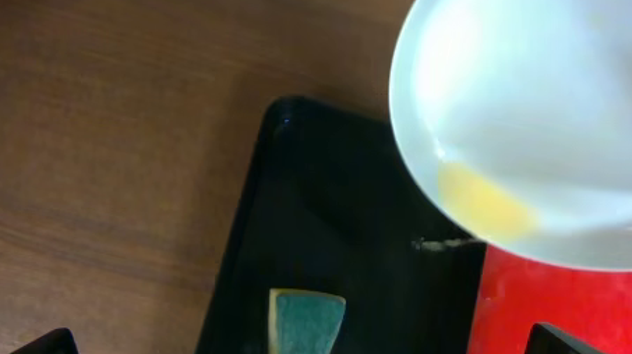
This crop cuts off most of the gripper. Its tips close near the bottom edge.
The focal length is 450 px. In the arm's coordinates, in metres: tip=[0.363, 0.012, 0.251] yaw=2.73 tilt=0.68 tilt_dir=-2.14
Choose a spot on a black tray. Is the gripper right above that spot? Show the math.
Black tray: at (336, 216)
Where the gripper would land: (258, 305)
Error right in the picture ≈ 0.061 m
Error up in the picture ≈ 0.070 m
Picture right, in the arm's axes = (cos(yaw), sin(yaw)) = (cos(2.73), sin(2.73)) = (-0.916, 0.400)
Picture up, in the arm's axes = (-sin(yaw), cos(yaw)) = (-0.400, -0.916)
Move = error right × picture right + error up × picture up = 0.061 × (-0.916, 0.400) + 0.070 × (-0.400, -0.916) = (-0.084, -0.040) m
Goal = tip + move = (0.363, 0.012) + (-0.084, -0.040) = (0.279, -0.028) m
Length of the move = √((-0.084)² + (-0.040)²) = 0.093 m
Lined up (within 0.02 m)? 0.093 ≥ 0.02, so no
